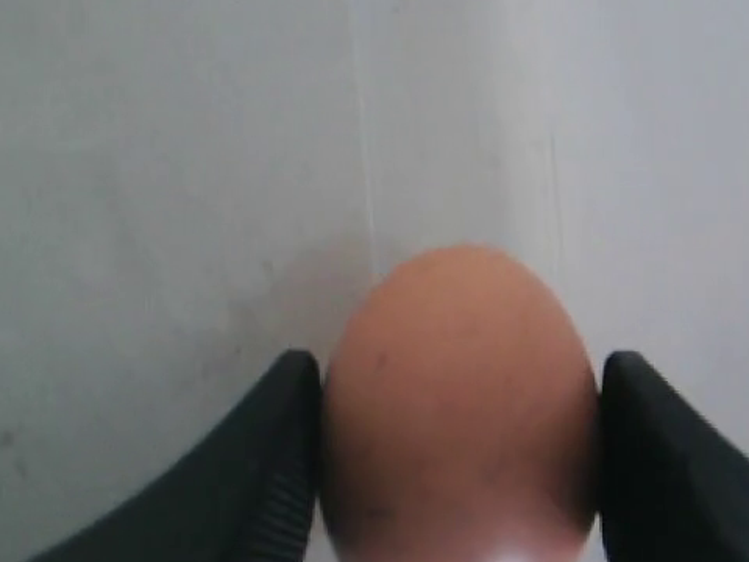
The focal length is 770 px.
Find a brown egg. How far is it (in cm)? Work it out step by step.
Pixel: (459, 422)
Opposite edges: (325, 428), (595, 428)
Apparent size = 595 - 325 = 270 px
Actual size ≈ 3.8 cm
Distance from the camera = focal length · actual size / apparent size = 770 · 3.8 / 270 = 10.8 cm
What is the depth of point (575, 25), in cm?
16.5
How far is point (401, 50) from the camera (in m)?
0.144
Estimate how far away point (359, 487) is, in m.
0.103
